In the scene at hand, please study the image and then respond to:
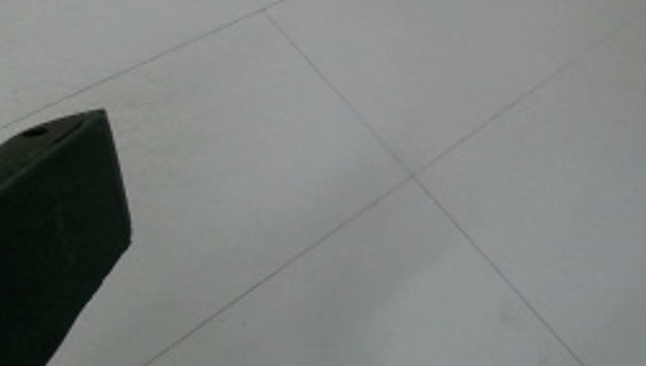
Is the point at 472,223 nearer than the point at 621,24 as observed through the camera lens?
Yes

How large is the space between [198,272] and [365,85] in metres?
0.095

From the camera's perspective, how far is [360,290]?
7.03 inches

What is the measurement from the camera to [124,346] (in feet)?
0.532

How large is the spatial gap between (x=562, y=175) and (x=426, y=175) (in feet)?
0.181

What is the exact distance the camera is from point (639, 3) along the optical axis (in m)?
0.261

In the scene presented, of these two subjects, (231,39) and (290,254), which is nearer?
(290,254)

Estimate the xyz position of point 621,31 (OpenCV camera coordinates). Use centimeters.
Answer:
(13.9, -7.1, 25.0)

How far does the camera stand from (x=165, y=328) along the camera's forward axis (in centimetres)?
16.6

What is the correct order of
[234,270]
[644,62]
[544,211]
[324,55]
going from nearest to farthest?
[234,270] → [544,211] → [324,55] → [644,62]

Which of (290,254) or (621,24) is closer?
(290,254)

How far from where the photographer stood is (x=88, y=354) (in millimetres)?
160

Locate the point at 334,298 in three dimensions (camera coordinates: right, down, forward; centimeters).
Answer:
(0.4, 3.6, 17.6)

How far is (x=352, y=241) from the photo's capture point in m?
0.186

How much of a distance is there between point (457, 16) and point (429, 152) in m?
0.073

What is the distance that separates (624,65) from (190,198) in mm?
195

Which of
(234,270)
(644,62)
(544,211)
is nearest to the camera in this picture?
(234,270)

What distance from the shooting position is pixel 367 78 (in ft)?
0.718

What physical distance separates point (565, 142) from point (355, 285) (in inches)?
4.20

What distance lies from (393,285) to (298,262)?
32 millimetres

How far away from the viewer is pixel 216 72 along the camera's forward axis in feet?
0.691

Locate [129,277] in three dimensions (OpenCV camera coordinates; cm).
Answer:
(-5.8, 2.9, 17.1)

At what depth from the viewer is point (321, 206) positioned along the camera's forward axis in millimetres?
191
